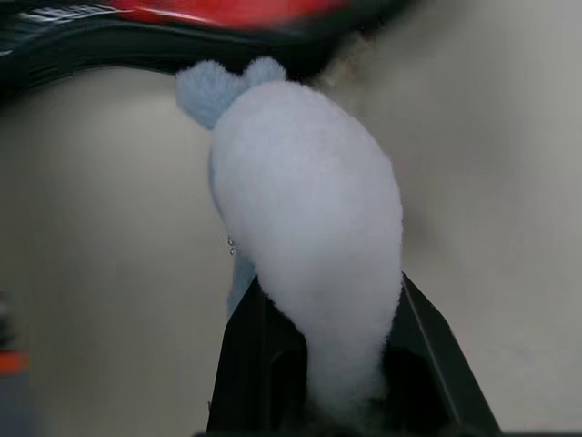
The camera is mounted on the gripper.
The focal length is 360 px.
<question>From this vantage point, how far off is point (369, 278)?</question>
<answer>approximately 60 millimeters</answer>
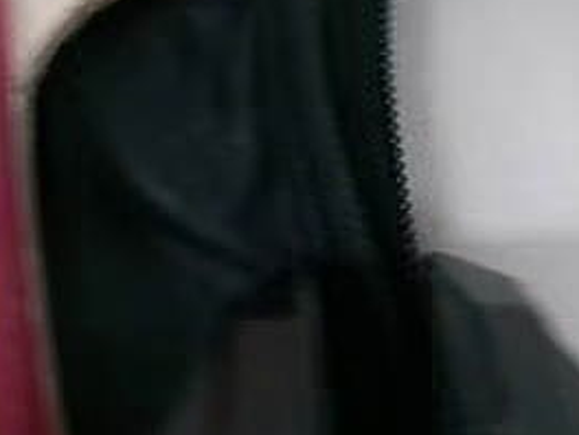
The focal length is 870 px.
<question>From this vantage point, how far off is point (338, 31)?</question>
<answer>approximately 103 millimeters</answer>
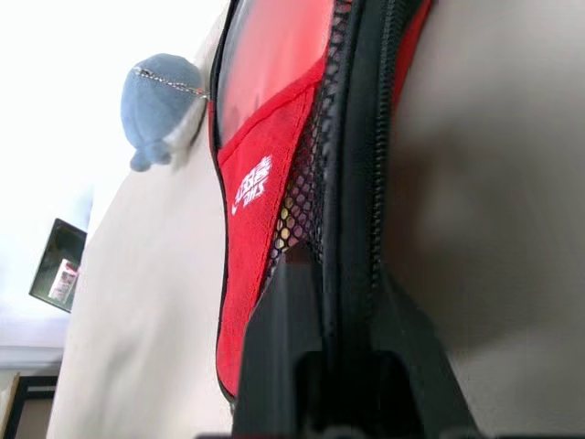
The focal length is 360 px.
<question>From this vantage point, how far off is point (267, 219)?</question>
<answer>approximately 122 millimeters</answer>
